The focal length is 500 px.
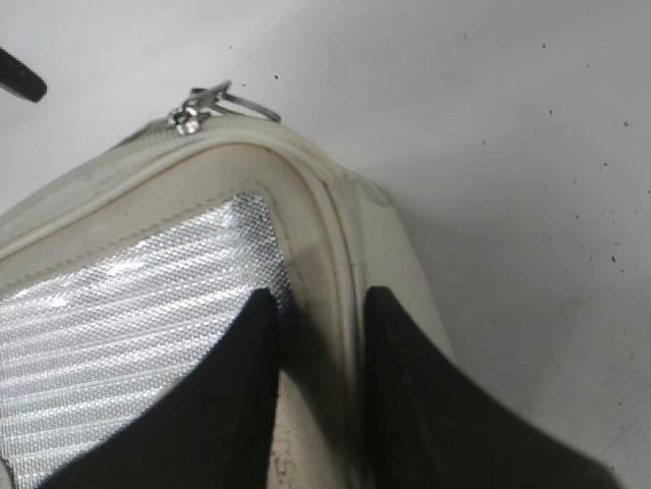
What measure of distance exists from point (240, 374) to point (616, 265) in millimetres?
190

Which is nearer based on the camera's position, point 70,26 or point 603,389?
point 603,389

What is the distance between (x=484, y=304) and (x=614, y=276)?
0.054m

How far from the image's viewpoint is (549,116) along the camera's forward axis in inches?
8.77

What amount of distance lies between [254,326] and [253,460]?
2.5 centimetres

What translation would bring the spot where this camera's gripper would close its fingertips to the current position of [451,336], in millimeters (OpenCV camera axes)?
(59, 26, 113)

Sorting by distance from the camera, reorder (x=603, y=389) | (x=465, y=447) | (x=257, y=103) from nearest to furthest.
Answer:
(x=465, y=447), (x=603, y=389), (x=257, y=103)

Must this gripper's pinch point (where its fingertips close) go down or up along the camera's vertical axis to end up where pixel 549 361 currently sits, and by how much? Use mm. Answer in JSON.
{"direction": "down", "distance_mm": 34}

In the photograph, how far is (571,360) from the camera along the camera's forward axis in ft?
0.717

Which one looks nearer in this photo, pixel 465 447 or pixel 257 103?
pixel 465 447

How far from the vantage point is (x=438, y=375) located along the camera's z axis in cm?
8.1

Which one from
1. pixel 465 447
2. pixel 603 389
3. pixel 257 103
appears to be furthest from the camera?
pixel 257 103

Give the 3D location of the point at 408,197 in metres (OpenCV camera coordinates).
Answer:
(0.039, -0.014, 0.241)

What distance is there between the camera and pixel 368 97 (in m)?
0.248

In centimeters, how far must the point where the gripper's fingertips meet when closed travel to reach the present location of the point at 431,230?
12.9

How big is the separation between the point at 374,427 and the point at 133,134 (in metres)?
0.234

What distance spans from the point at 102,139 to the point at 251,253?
0.707 ft

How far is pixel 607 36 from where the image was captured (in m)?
0.216

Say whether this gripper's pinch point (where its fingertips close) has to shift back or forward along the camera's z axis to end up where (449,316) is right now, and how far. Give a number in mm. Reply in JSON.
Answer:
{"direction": "forward", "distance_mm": 113}

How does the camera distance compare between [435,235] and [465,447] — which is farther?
[435,235]

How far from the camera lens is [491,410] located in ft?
0.235

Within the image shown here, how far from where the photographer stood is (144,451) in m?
0.062

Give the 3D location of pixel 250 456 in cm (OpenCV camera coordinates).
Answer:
(-1.2, 3.6, 7.8)

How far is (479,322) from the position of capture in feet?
0.755

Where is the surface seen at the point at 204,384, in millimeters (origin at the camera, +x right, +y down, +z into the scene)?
(-19, 25, 79)

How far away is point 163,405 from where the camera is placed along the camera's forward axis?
74 mm

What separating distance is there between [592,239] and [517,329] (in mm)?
51
